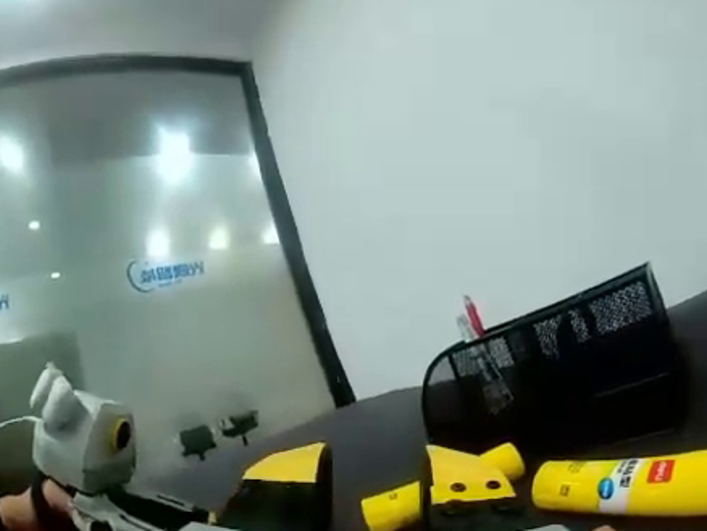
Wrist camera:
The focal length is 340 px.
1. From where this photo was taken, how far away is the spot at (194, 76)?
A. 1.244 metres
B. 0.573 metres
A.
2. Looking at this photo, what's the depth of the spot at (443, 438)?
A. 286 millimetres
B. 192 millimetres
A.
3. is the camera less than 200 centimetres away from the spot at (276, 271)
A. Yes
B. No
A.
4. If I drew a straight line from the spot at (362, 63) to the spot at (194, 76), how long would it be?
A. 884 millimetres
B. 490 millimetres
A.
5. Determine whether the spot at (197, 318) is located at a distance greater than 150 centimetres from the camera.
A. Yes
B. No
B.
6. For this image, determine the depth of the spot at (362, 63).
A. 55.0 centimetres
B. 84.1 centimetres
B.
